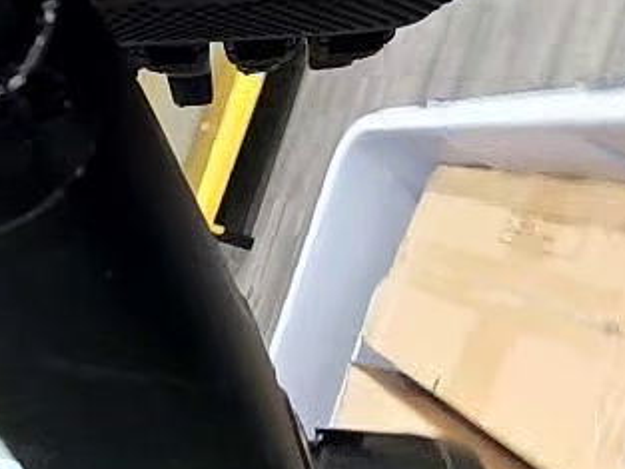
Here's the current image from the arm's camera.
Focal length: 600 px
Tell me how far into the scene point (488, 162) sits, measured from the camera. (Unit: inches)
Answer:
It's about 20.4 in away.
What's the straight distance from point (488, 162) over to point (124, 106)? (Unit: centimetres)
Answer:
roughly 48.7 cm
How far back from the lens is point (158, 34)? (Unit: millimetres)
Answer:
Looks like 77 mm.
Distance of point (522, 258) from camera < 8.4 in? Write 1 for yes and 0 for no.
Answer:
0
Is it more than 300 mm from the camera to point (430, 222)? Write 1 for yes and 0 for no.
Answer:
1
